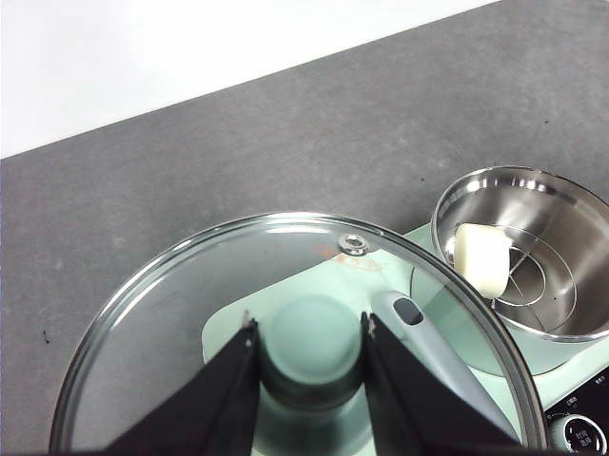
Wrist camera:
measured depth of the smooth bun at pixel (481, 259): 34.3 centimetres
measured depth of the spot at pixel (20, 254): 47.6 centimetres
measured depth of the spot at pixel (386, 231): 18.9 centimetres
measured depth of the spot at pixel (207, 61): 59.9 centimetres
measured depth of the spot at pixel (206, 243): 18.2 centimetres
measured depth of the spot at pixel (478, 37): 73.2 centimetres
